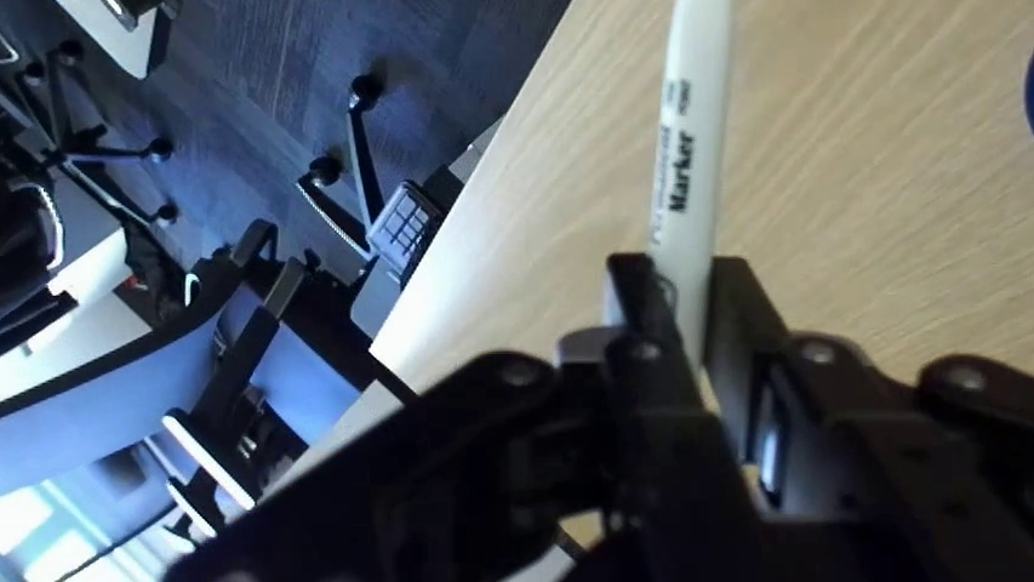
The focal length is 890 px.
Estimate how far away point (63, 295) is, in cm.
298.0
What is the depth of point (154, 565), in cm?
361.6
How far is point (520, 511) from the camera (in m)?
0.122
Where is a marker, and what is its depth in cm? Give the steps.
Pixel: (695, 96)
Opposite edges: (656, 160), (721, 166)
Size in the image = sqrt((721 - 656)^2 + (166 - 160)^2) = 65 px
True size: about 1.2 cm
Depth = focal length * true size / size in the image = 890 * 1.2 / 65 = 16.4 cm
